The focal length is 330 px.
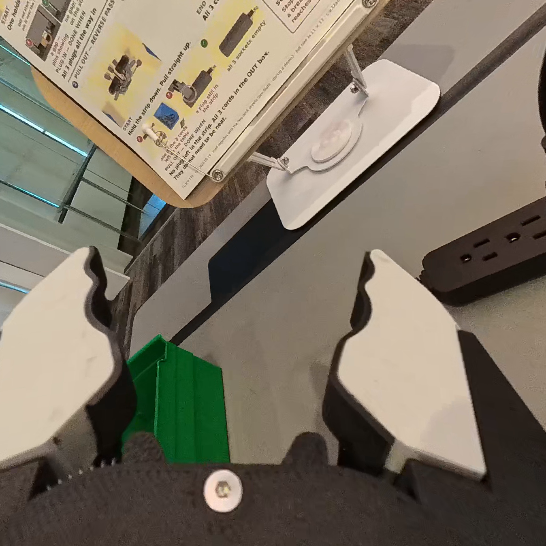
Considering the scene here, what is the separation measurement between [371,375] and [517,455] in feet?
0.09

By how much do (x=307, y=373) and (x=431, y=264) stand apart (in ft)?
0.50

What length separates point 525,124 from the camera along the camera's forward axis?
0.29 m

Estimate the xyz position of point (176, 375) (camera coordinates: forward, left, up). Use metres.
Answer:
(0.354, 0.109, -0.114)

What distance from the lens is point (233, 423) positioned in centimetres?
37.5

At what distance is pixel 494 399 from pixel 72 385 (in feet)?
0.29

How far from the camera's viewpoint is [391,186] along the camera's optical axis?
35.7 cm

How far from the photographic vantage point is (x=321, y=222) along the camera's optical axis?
40.8cm

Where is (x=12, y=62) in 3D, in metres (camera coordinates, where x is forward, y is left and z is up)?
(4.379, 3.937, 3.164)

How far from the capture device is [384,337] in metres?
0.09

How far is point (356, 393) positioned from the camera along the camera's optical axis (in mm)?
72

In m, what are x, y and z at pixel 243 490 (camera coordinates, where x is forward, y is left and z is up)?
(0.051, 0.005, -0.034)

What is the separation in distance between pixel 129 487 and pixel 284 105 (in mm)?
312

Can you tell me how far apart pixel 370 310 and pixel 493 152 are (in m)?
0.28

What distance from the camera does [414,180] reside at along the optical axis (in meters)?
0.34

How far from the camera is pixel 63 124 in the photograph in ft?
14.69

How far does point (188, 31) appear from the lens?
0.28 m
